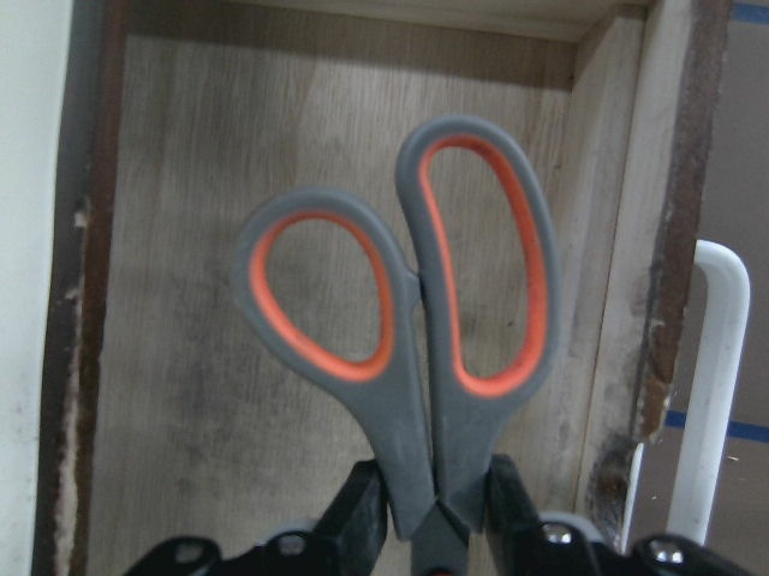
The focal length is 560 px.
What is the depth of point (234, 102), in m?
0.212
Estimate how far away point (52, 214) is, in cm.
13.1
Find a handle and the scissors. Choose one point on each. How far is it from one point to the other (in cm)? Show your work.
Handle: at (474, 405), depth ≈ 14.1 cm
Scissors: at (436, 504), depth ≈ 14.4 cm
Offset across the image ≈ 2.8 cm
Depth offset = 14.4 - 14.1 = 0.3 cm
Total distance = sqrt(offset across the image^2 + depth offset^2) = sqrt(2.8^2 + 0.3^2) = 2.8 cm
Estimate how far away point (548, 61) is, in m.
0.207
